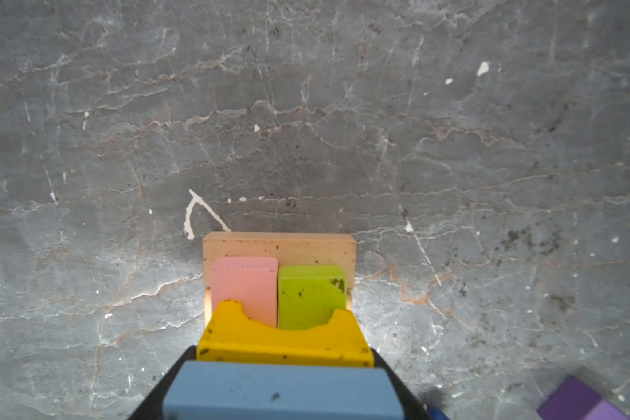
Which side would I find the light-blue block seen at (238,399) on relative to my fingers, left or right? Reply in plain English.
For alignment with the light-blue block seen at (238,399), the direction of travel is left.
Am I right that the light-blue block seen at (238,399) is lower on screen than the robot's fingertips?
Yes.
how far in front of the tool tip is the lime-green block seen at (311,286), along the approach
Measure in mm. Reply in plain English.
In the pointing direction, the distance still to close between the jaws and the lime-green block seen at (311,286) is 20 mm.
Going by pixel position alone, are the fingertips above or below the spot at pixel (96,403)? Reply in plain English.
In the photo, the fingertips are above the spot at pixel (96,403).
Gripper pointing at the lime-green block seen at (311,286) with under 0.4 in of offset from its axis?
no
